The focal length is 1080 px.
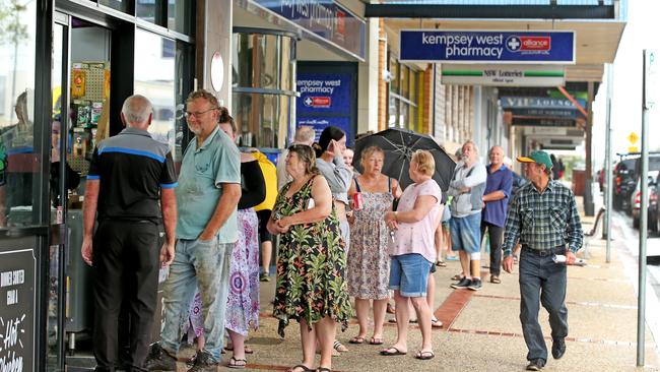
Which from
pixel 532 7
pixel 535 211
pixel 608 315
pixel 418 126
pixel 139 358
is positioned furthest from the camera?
pixel 418 126

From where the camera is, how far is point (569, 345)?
919cm

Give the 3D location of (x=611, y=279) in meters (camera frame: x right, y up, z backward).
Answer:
(3.96, -1.31, -15.23)

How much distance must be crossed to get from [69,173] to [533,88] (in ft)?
118

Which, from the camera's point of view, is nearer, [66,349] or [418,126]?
[66,349]

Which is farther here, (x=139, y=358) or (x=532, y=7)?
(x=532, y=7)

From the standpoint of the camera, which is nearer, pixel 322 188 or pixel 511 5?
pixel 322 188

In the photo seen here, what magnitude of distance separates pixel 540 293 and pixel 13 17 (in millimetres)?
4504

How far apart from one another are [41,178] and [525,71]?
1494cm

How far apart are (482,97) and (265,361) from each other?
104 feet

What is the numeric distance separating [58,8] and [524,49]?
12.1 meters

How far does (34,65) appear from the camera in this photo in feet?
20.4

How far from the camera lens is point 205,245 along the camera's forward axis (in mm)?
7027

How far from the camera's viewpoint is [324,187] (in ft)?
23.6

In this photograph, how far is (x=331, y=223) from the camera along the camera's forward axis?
731 cm

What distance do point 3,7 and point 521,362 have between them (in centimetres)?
466

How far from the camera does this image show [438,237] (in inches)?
592

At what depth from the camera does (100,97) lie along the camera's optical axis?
8.14m

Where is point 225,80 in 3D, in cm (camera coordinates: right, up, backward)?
(-95, 96, -988)

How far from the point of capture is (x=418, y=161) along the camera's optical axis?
8.43 m

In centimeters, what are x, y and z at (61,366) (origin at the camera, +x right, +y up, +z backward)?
(-173, -116, -698)

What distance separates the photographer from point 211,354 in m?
7.16

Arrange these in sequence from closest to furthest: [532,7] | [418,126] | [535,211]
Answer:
1. [535,211]
2. [532,7]
3. [418,126]
